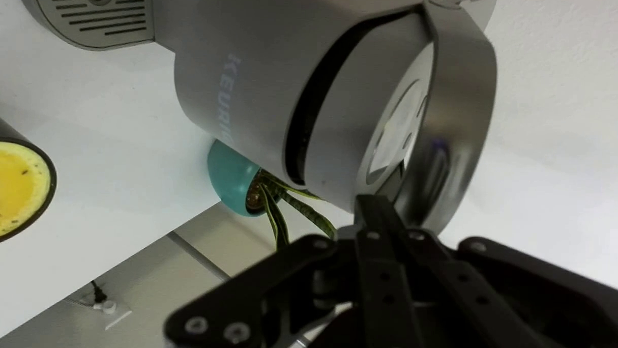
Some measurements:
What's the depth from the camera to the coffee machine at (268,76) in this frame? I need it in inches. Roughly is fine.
8 in
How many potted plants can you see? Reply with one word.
One
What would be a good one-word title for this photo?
Countertop
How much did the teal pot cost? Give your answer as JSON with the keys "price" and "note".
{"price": null, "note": "I can't tell what the pot cost from a photo."}
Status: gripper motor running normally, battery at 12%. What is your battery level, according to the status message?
My battery is at 12%.
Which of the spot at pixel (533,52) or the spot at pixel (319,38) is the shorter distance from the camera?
the spot at pixel (319,38)
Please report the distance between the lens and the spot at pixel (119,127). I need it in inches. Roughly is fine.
17 in
